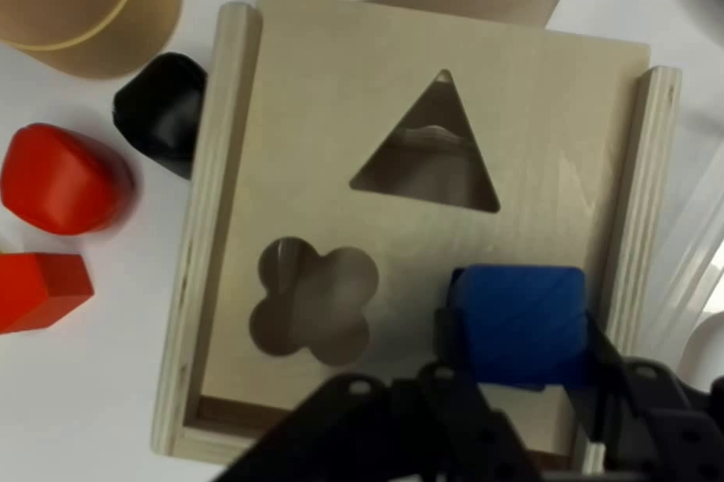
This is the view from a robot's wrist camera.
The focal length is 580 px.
[request] Hey, how wide's the blue block located at (x=520, y=306)? Roughly is fine.
[reply] I'd put it at 3 cm.
[request] Estimate the distance between the camera and the blue block located at (x=520, y=306). Roughly is fine.
[reply] It's roughly 14 cm from the lens.
